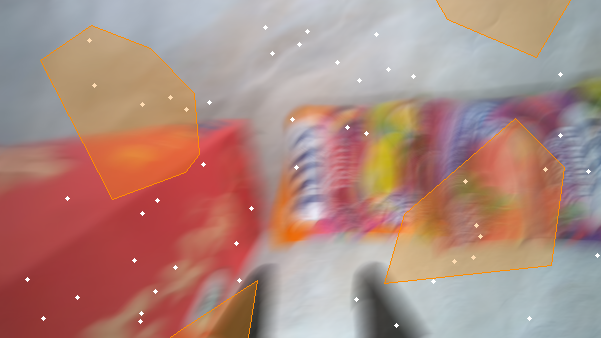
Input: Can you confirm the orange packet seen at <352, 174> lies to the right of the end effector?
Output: yes
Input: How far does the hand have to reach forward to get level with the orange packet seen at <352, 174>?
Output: 11.7 cm
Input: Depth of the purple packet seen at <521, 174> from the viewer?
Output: 18.7 cm
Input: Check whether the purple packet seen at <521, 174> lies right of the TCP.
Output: yes
